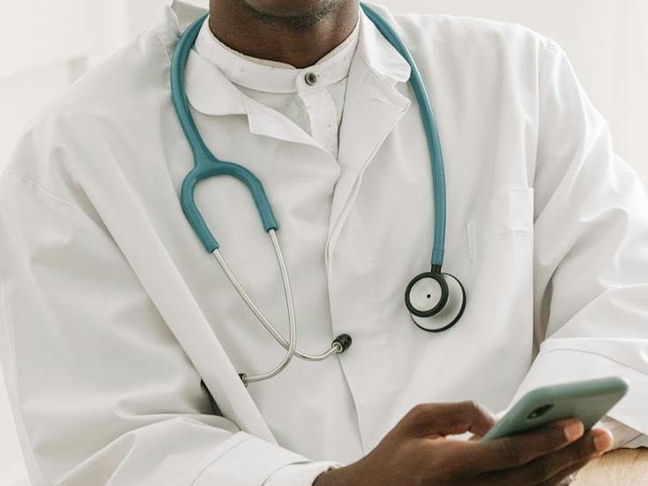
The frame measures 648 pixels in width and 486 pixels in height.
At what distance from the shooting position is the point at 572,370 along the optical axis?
1.63 metres

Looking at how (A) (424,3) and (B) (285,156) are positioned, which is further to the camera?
(A) (424,3)

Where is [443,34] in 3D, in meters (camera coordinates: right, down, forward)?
(0.13, -0.23, 1.94)

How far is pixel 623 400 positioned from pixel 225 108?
519mm

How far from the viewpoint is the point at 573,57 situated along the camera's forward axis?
3001mm

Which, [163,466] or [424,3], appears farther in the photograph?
[424,3]

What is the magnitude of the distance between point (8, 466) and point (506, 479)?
1.54 metres

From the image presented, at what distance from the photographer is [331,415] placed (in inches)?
67.0

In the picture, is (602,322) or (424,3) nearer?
(602,322)

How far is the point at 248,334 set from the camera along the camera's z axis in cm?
172

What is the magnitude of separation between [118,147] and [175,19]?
23 cm

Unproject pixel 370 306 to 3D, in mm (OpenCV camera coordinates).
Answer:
(47, 63, 1746)

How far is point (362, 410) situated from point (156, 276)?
0.24 meters

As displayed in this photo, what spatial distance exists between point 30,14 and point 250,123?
110 centimetres

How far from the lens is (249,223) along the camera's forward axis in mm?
1741

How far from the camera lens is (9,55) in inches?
107

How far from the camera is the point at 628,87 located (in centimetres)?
297

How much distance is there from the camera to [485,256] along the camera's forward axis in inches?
70.2

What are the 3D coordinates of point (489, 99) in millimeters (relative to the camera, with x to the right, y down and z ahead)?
(179, -157, 1878)

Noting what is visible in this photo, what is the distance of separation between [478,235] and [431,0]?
133 cm

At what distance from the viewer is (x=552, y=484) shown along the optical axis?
1.46 meters
